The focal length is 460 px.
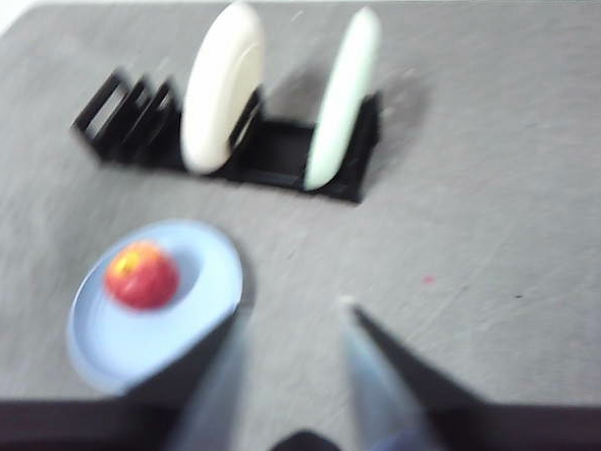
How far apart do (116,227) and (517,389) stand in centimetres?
51.0

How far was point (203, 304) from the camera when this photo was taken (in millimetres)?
523

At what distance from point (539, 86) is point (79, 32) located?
2.769ft

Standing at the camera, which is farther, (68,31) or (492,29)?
(68,31)

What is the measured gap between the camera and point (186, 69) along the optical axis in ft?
2.597

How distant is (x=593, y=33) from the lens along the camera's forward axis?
673mm

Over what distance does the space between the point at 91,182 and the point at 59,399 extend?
31.3cm

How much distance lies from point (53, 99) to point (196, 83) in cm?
47.4

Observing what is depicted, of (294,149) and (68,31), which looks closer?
(294,149)

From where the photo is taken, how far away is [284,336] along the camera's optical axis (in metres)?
0.496

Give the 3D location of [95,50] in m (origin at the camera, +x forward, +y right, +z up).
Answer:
(0.875, -0.390, 0.333)

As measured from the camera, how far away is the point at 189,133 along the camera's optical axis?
19.66 inches

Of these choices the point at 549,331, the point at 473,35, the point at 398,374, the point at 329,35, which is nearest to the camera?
the point at 398,374

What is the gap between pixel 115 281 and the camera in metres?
0.479

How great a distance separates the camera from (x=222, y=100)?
0.503 metres

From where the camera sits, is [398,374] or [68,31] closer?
[398,374]

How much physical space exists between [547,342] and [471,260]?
109mm

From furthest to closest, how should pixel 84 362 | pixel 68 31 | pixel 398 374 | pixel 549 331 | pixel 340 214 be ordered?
pixel 68 31, pixel 340 214, pixel 84 362, pixel 549 331, pixel 398 374

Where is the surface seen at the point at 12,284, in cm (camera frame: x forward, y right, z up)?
(59.2, -37.0, -7.6)

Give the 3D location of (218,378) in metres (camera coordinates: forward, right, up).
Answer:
(0.089, -0.016, -0.029)

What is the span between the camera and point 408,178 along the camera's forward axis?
22.98 inches

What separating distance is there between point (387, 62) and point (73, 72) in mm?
566

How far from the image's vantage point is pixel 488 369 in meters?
0.443
